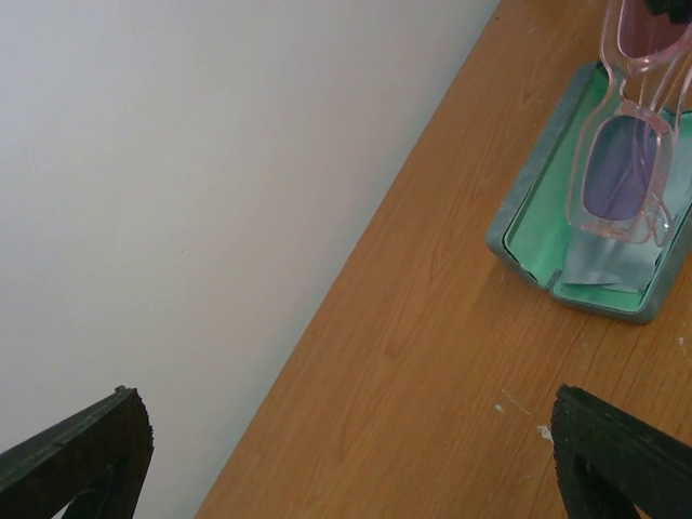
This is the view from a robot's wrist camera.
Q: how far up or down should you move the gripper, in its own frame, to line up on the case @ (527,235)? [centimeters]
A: Down 3.3 cm.
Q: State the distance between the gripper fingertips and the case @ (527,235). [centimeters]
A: 23.5 cm.
